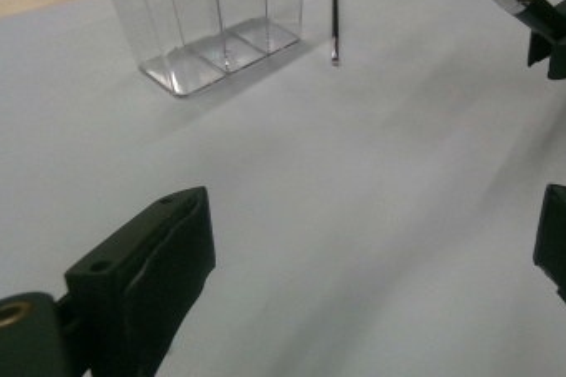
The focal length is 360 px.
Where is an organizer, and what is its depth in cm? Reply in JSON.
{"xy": [204, 24], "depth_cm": 23.4}
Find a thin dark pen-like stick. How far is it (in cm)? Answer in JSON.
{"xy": [334, 37], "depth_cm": 32.3}
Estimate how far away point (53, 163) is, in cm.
20.9
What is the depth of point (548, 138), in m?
0.266
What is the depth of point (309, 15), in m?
0.350
